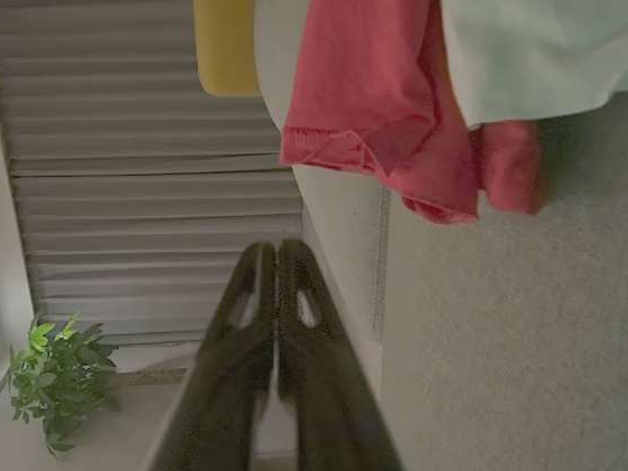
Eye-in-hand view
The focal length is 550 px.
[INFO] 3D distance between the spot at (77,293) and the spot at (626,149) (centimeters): 428
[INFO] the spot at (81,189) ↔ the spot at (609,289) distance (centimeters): 394
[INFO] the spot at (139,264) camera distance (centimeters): 396
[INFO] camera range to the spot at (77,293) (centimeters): 399
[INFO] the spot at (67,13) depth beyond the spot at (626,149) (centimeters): 312
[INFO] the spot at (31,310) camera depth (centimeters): 395
